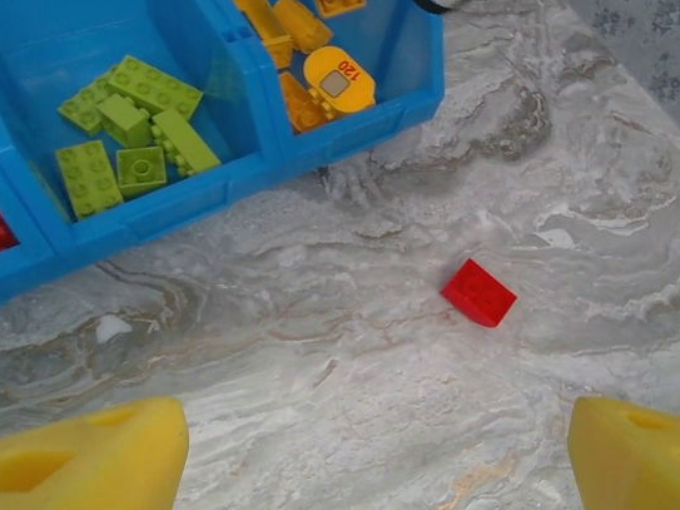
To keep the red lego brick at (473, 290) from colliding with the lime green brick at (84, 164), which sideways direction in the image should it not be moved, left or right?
left
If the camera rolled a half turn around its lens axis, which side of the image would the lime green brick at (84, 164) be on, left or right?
right
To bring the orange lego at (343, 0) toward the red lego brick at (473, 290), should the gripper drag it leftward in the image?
no
